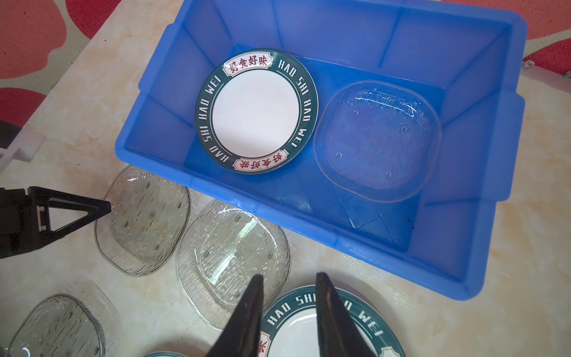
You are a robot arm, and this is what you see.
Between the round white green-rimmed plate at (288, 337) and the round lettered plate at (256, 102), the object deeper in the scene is the round lettered plate.
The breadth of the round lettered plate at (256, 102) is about 17.9 cm.
